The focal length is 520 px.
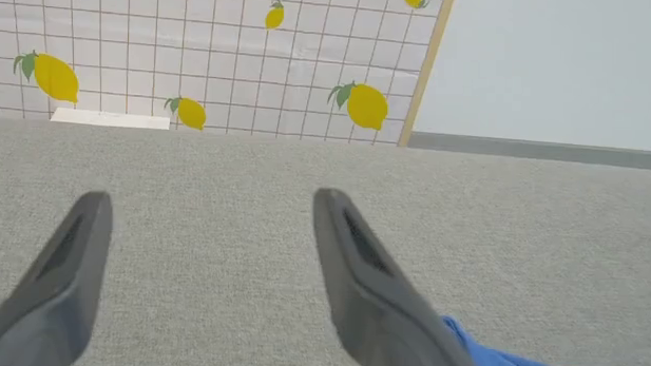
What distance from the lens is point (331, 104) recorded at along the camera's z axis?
0.944 meters

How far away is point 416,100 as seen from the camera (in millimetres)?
974

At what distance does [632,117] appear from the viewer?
1.300 meters

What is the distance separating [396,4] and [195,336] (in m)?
0.744

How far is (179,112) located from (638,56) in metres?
0.943

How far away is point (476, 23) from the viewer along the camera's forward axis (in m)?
1.098

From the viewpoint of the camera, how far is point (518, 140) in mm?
1273

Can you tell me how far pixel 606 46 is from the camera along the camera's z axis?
3.901ft

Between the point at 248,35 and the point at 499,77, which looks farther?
the point at 499,77

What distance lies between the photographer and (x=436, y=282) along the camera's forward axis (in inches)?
12.63

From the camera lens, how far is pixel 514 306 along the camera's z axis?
31.8 centimetres

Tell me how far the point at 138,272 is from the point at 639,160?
53.20 inches

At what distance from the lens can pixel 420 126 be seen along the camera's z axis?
1.198 meters

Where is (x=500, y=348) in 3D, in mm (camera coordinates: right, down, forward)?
(84, 82, 288)

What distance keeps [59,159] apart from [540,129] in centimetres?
112.6

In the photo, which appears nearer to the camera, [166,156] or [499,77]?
[166,156]

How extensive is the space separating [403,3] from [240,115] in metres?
0.319

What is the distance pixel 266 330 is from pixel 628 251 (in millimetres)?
271

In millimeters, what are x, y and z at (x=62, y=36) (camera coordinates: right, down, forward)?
(-422, -242, 773)

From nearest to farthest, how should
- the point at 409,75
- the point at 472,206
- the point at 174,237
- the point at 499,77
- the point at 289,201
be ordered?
1. the point at 174,237
2. the point at 289,201
3. the point at 472,206
4. the point at 409,75
5. the point at 499,77

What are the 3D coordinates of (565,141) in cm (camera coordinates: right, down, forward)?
(51.2, -9.3, 129.8)

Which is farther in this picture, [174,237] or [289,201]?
[289,201]

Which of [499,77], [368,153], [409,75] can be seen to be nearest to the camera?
[368,153]
